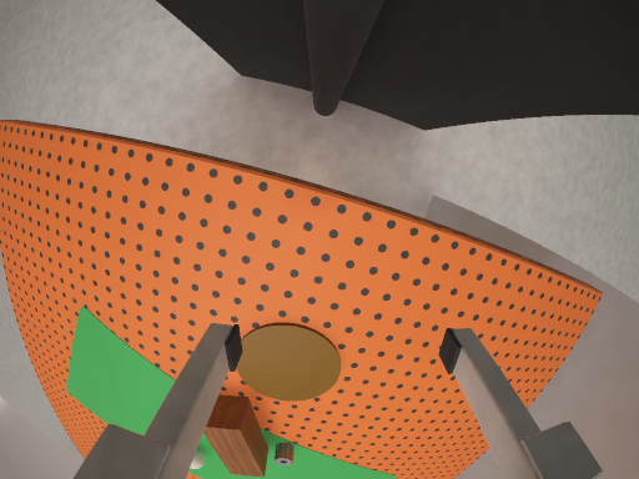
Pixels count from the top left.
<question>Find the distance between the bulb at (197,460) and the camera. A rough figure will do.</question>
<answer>256 millimetres</answer>
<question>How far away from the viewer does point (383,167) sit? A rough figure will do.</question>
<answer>1078 millimetres</answer>
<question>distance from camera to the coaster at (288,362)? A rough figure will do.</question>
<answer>220 millimetres</answer>
